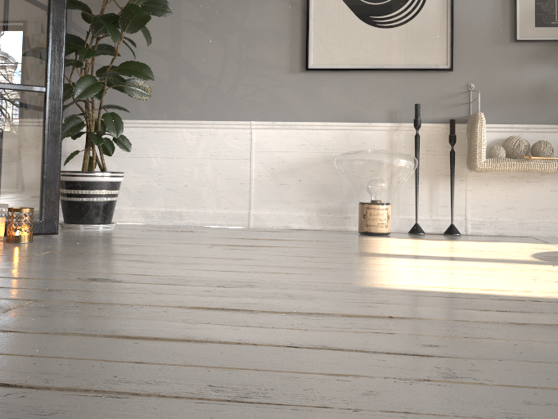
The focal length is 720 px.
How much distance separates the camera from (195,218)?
414cm

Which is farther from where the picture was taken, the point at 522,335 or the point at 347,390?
the point at 522,335

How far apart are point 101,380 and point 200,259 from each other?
1473mm

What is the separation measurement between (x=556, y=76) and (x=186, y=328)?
312 cm

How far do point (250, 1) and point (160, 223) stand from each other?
4.52 ft

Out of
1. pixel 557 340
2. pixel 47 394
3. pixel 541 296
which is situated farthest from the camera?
pixel 541 296

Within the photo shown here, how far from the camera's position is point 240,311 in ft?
5.41

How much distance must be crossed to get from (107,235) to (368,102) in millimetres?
1610

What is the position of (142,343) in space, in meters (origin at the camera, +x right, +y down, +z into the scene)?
(-0.24, 0.24, 1.33)

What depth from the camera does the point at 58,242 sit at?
119 inches

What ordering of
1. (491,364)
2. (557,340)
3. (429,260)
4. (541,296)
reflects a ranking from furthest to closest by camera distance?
(429,260) > (541,296) > (557,340) > (491,364)

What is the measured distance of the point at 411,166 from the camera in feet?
12.0

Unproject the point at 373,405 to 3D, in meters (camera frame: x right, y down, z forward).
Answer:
(0.13, 0.26, 1.02)

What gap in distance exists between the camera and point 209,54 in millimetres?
4104

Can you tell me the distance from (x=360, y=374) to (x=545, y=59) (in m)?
3.22

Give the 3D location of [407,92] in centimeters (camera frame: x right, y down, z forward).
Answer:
(71, -65, 399)

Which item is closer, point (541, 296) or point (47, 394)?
point (47, 394)

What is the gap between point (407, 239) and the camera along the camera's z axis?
11.8ft

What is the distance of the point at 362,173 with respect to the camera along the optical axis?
3622 mm

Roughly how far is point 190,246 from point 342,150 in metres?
1.36

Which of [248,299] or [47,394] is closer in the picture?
[47,394]

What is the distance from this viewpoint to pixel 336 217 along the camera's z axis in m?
4.05

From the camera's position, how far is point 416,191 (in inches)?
153
